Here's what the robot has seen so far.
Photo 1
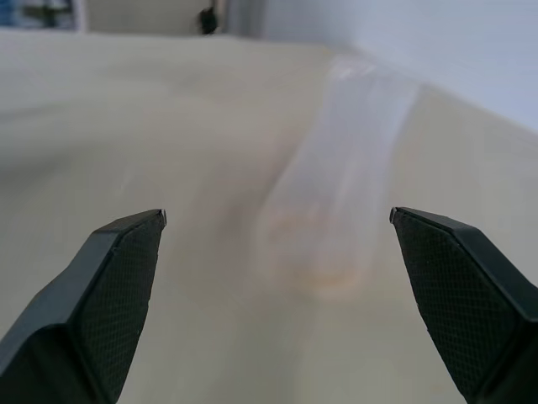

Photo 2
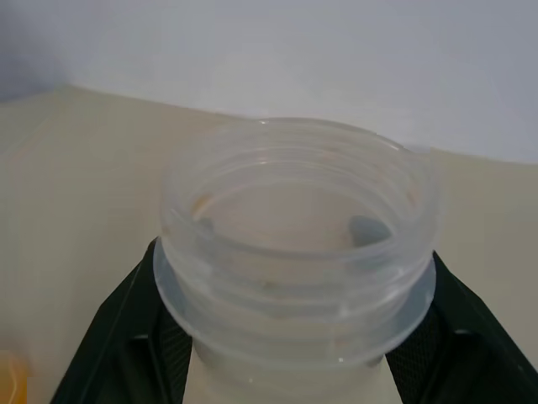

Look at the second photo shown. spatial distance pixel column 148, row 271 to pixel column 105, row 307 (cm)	1.0
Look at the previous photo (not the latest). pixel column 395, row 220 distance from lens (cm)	10.1
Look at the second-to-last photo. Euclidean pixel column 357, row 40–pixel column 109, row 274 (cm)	99.6
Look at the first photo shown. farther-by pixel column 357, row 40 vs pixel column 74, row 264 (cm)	83.8
